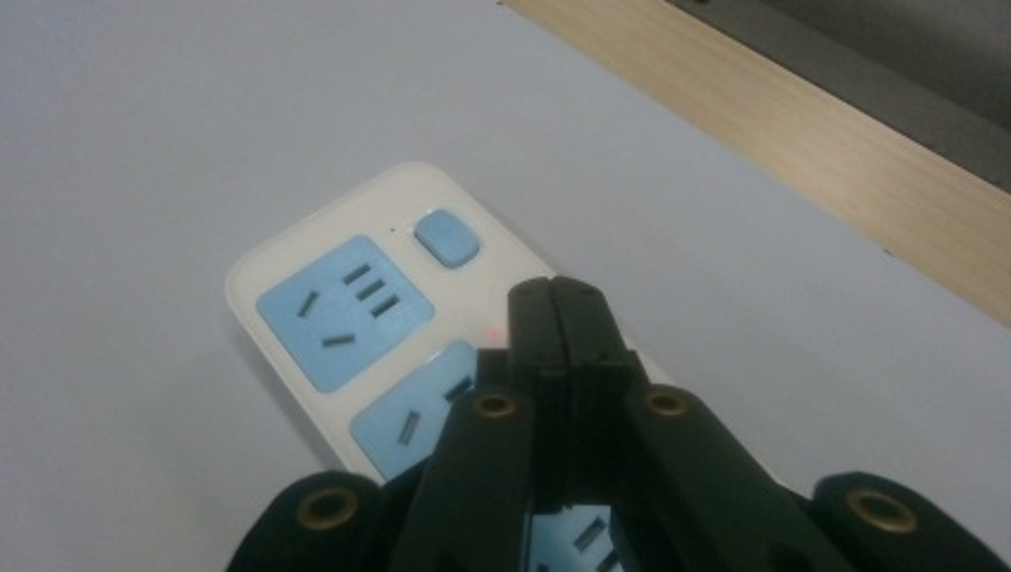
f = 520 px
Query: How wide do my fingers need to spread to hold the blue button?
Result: 1.3 centimeters
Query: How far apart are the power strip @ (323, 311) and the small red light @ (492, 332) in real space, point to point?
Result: 4.3 centimeters
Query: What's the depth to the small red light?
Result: 13.2 centimeters
